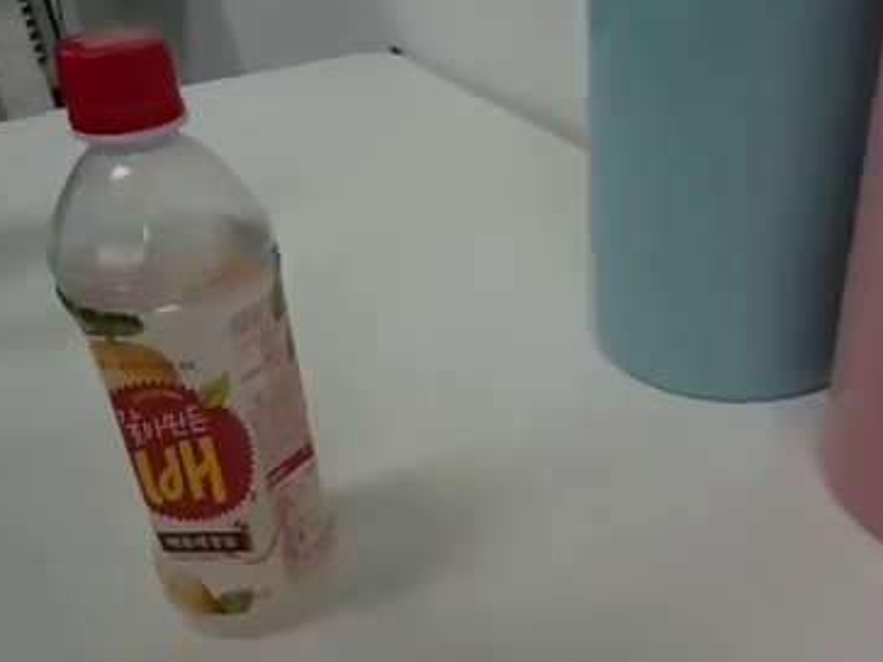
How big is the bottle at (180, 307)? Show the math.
Real size ≈ 19.5 cm
Opposite edges: (81, 35), (285, 593)
Size in the image = sqrt((285 - 81)^2 + (593 - 35)^2) = 594 px
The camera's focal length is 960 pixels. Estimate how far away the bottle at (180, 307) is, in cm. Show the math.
Depth = focal length * real size / size in the image = 960 * 19.5 / 594 = 31.5 cm
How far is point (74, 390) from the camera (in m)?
0.496
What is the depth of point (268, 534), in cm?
33.7
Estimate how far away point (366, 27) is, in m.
1.066
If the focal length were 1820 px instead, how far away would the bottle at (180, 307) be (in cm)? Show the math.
Depth = focal length * real size / size in the image = 1820 * 19.5 / 594 = 59.7 cm
